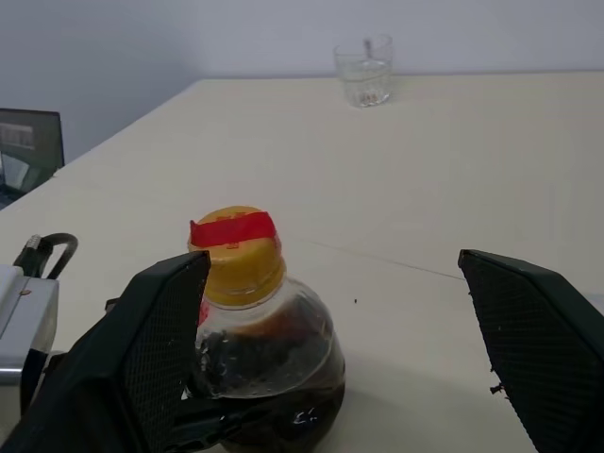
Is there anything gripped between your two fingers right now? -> No, nothing is gripped between the two fingers.
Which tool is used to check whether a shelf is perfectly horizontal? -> A spirit level
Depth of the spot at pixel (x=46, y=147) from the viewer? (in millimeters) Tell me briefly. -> Close to 802 millimetres.
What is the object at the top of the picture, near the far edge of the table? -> It is a clear drinking glass.
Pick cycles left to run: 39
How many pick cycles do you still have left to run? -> There are 39 pick cycles left to run.
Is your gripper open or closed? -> Your gripper is open, with a wide gap between its two fingers.
